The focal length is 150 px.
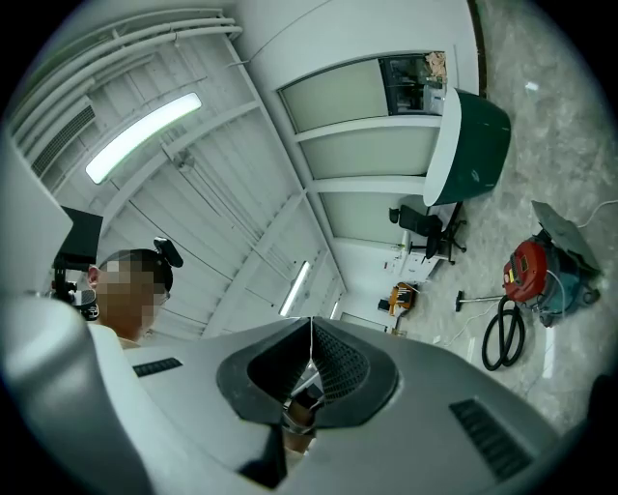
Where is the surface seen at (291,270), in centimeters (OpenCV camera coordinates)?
(-38.4, 46.8, 312.9)

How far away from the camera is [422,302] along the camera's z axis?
9.421 ft

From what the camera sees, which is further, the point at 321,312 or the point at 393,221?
the point at 321,312

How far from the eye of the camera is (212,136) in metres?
1.319

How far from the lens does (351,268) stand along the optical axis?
475.0 cm

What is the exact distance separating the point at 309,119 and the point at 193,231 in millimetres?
2205

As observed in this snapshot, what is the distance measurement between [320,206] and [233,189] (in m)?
1.889

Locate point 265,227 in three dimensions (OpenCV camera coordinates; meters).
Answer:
(-0.723, -0.346, 2.347)

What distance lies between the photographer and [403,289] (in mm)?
3857

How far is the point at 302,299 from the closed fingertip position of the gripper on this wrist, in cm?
358.4

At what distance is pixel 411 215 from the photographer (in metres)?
2.004

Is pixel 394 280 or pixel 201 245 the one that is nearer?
pixel 201 245

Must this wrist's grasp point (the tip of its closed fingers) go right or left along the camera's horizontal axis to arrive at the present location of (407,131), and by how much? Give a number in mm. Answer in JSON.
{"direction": "right", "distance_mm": 1267}

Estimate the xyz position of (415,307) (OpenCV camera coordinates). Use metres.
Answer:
(2.933, 1.628, 3.341)

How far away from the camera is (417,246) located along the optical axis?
6.922 ft

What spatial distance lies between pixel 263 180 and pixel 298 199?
773 mm

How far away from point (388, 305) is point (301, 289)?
13.602ft

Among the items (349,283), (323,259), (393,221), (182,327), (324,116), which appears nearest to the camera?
(182,327)

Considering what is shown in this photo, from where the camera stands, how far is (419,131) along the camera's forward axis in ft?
4.162

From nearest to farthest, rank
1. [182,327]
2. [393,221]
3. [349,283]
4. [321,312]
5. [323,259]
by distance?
[182,327], [393,221], [323,259], [321,312], [349,283]

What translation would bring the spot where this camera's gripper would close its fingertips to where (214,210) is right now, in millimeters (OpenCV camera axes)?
(-1006, -467, 1289)

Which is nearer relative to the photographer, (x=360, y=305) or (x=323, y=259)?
(x=323, y=259)

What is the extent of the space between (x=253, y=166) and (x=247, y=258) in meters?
1.377

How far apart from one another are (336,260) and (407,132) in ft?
12.859

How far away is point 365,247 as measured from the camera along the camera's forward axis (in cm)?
351.7

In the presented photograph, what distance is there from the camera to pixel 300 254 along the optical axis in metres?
3.330

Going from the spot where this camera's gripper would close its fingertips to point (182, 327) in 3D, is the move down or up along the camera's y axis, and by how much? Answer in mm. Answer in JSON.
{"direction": "down", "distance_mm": 929}
